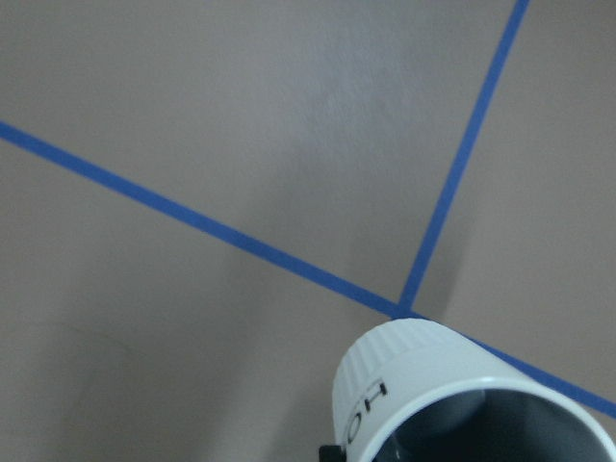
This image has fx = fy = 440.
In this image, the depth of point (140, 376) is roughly 27.3 centimetres.
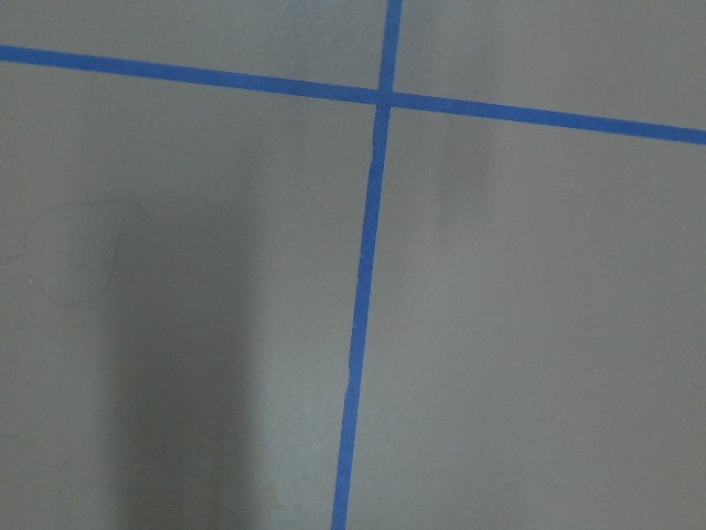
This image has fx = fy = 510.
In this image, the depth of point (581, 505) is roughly 36.2 centimetres.
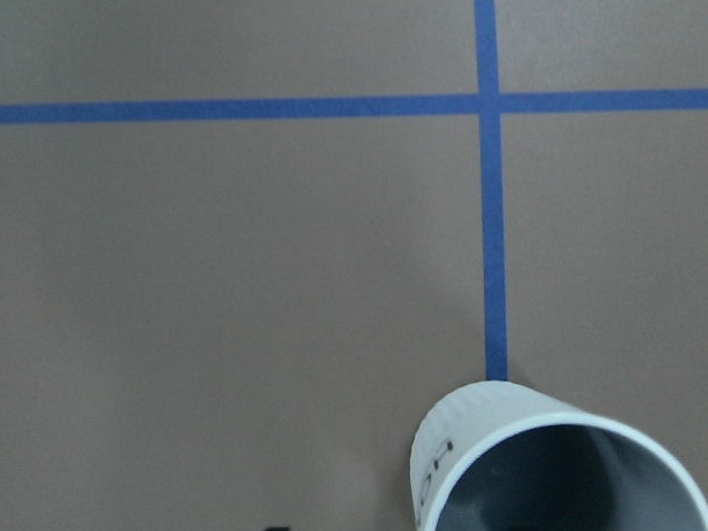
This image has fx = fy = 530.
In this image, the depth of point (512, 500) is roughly 23.2 centimetres.
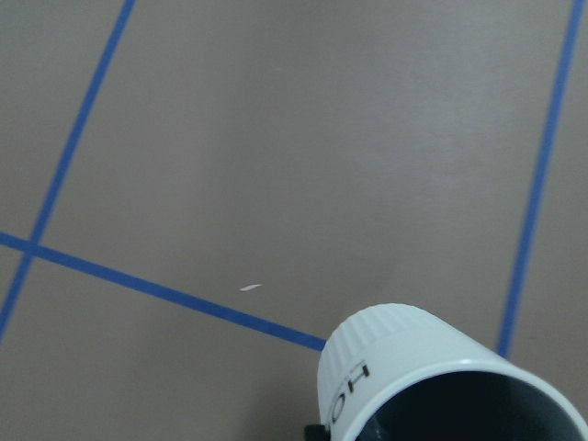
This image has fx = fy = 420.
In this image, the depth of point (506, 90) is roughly 37.0 centimetres.
